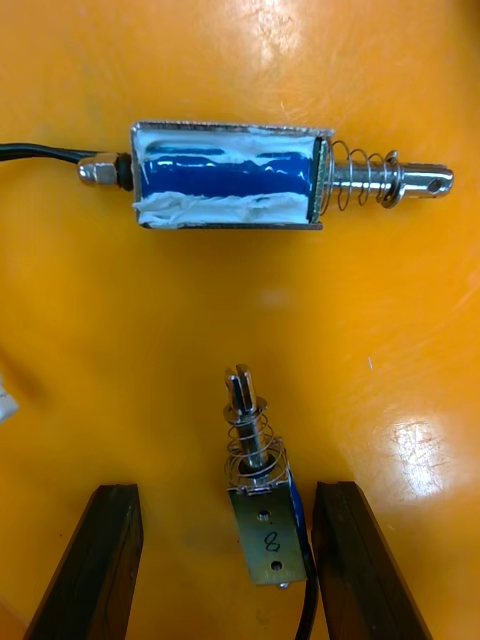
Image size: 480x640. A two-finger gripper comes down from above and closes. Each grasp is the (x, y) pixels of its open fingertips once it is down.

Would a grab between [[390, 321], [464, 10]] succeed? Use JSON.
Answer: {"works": true}

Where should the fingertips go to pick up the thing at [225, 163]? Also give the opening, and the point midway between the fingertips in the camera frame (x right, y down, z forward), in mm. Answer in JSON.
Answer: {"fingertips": [[260, 280], [268, 57]], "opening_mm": 38, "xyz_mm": [6, -24, 71]}

